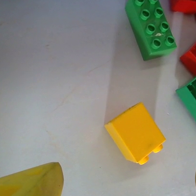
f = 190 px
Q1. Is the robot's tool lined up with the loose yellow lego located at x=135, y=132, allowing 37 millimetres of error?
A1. Yep

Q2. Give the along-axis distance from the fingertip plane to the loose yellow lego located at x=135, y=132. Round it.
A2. Approx. 6 centimetres

